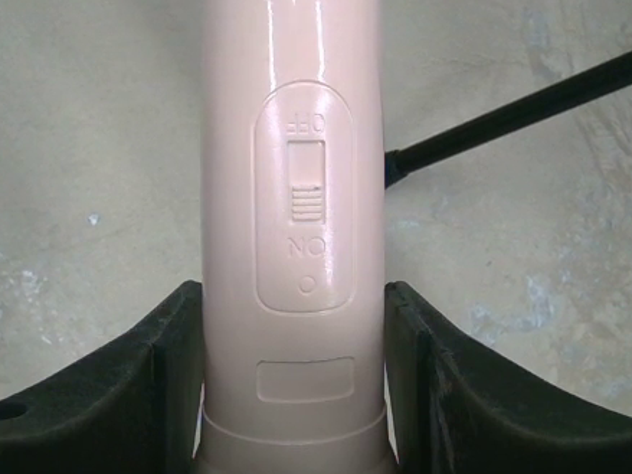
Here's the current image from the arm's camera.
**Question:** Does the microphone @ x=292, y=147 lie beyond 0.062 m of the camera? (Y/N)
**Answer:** Y.

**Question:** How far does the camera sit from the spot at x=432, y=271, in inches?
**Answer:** Depth: 14.1 in.

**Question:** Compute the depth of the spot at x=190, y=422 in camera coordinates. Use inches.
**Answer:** I'd say 4.8 in.

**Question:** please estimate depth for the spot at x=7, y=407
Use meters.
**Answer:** I'd say 0.076 m.

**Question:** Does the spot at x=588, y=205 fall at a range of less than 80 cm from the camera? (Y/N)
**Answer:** Y.

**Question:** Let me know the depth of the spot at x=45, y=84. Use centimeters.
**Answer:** The depth is 30.2 cm.

